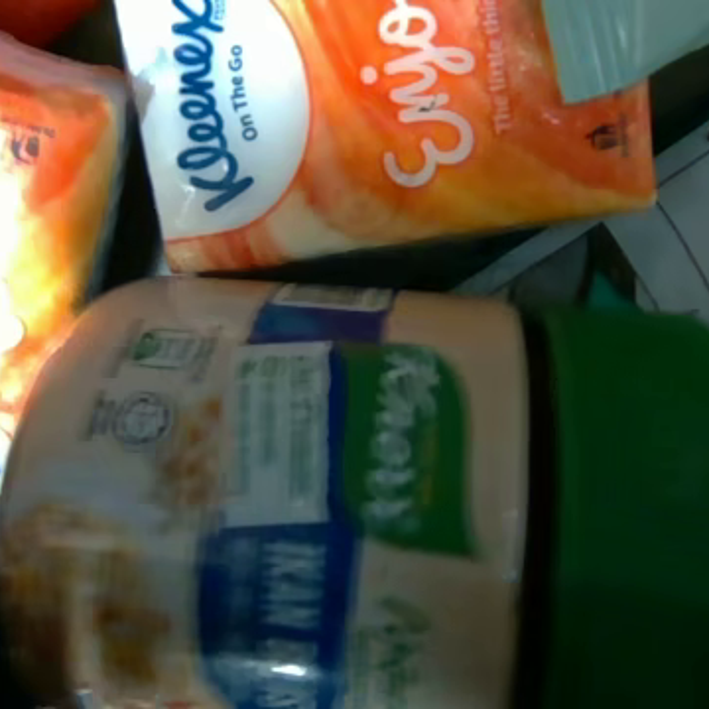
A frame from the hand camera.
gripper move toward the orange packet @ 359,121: 0.1 inches right / 2.4 inches up / 1.0 inches forward
